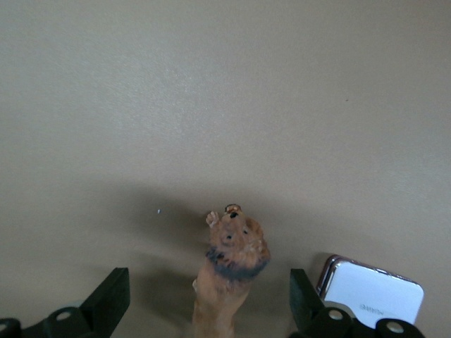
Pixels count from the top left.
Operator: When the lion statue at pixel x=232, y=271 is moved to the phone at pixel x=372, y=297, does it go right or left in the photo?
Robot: Right.
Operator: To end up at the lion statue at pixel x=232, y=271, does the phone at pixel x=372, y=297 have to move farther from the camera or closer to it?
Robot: Closer.
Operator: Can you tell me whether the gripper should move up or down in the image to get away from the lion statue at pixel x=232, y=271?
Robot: Down.
